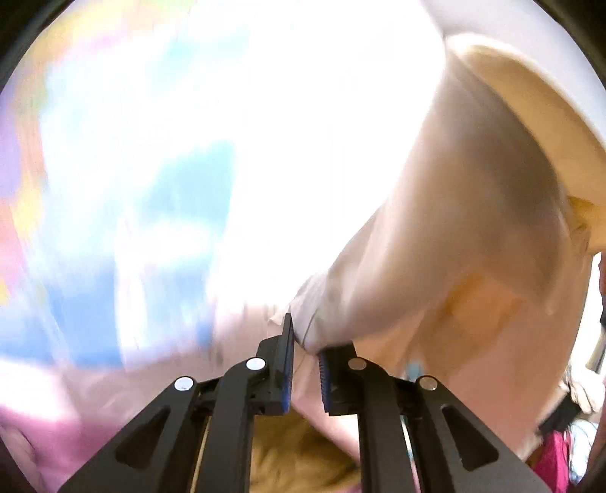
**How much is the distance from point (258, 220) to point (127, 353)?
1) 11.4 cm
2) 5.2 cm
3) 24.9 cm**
3

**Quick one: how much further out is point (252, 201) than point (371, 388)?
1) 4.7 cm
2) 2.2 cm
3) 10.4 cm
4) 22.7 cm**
4

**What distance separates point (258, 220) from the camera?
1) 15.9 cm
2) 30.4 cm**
2

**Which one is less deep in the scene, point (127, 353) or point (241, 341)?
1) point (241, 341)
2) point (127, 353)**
2

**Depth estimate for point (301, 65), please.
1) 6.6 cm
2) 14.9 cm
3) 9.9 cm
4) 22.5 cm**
4

